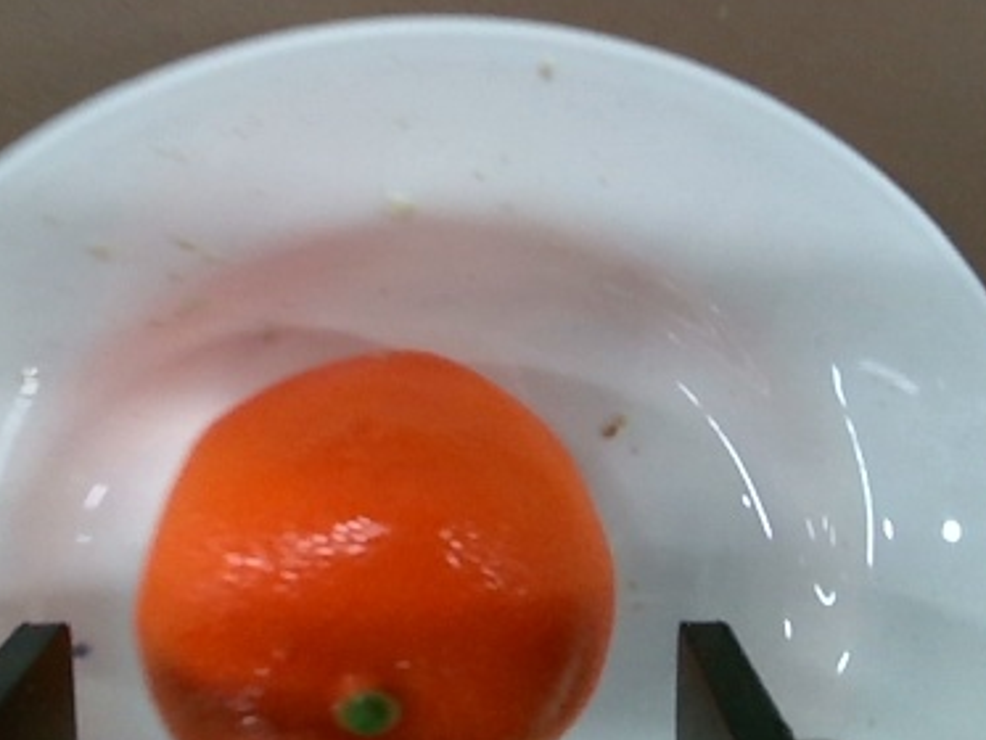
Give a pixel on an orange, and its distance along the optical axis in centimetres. 379,595, 14.0cm
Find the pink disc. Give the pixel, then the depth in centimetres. I'd need a view that shows the pink disc, and this one doesn't.
